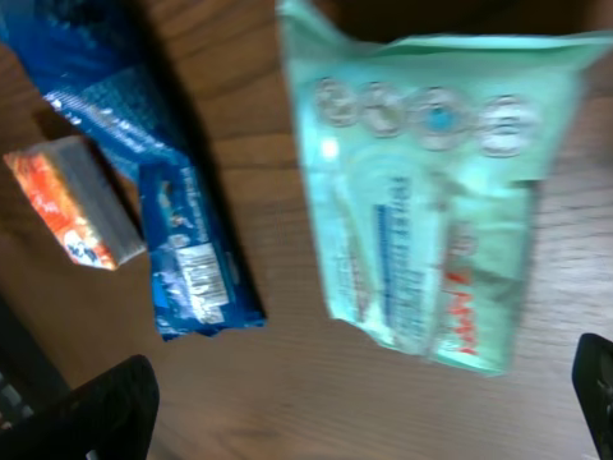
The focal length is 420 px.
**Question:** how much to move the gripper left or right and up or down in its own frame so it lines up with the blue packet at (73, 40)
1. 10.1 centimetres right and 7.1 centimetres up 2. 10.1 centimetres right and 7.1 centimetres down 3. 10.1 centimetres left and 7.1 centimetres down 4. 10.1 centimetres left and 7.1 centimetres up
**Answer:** 4

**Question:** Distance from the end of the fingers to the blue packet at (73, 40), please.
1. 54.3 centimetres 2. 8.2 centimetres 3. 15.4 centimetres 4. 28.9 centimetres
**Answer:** 3

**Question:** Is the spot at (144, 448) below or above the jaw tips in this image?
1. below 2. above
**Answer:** 1

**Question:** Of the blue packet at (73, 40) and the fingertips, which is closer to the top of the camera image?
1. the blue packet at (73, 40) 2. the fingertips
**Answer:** 1

